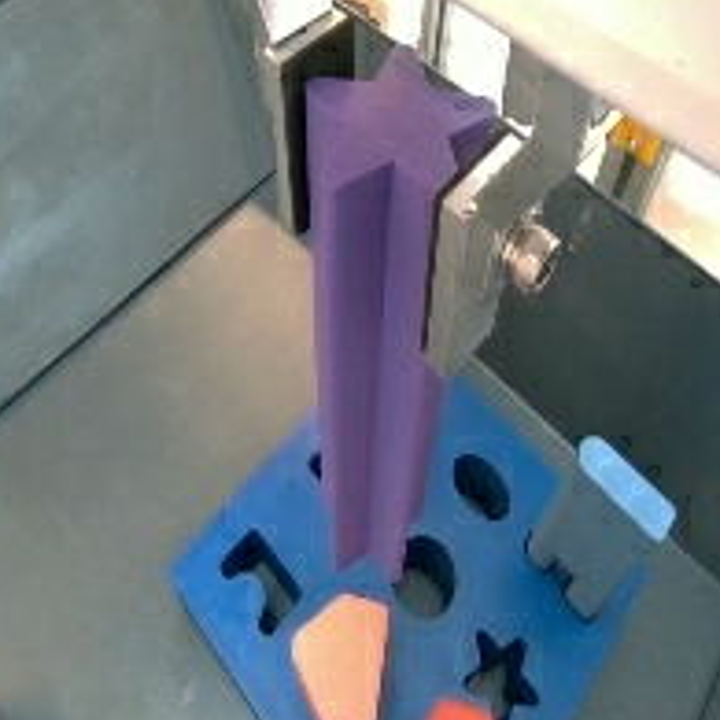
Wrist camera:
whats closer to the camera the surface at (640, 31) or the surface at (160, 496)
Answer: The surface at (640, 31).
Tell me the distance from the camera to the surface at (618, 293). No need to be exact.
Answer: Roughly 16 inches.
The surface at (515, 179) — depth? No need to be exact.
Answer: Roughly 4 inches.
How much larger is the depth of the surface at (138, 596) than that of the surface at (371, 312)? No need to be exact.
Answer: Roughly 11 inches.
What is the depth value of the surface at (504, 467)? No need to be exact.
Answer: Roughly 16 inches.
Taking depth into account, what's the distance between the surface at (138, 596) and the surface at (371, 312)? No need to be exact.
Answer: Roughly 14 inches.
I'd like to know the distance between the surface at (515, 179) and the surface at (160, 496). No need to be exact.
Answer: Roughly 16 inches.
